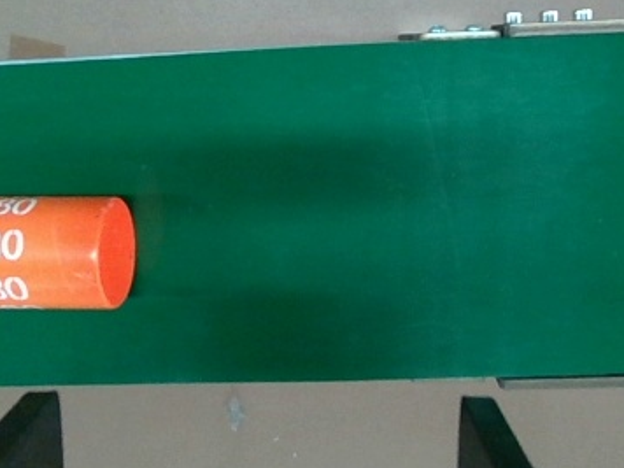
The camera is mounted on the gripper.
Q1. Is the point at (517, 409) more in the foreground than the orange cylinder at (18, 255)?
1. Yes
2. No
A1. 2. No

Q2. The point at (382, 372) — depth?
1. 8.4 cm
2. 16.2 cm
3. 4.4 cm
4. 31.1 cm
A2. 4. 31.1 cm

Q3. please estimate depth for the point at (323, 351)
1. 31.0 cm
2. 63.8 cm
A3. 1. 31.0 cm

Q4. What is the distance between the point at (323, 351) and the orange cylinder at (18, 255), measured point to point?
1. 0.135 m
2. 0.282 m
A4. 1. 0.135 m

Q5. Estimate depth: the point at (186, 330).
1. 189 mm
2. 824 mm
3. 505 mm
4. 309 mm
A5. 4. 309 mm

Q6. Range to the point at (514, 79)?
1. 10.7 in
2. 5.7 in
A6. 1. 10.7 in

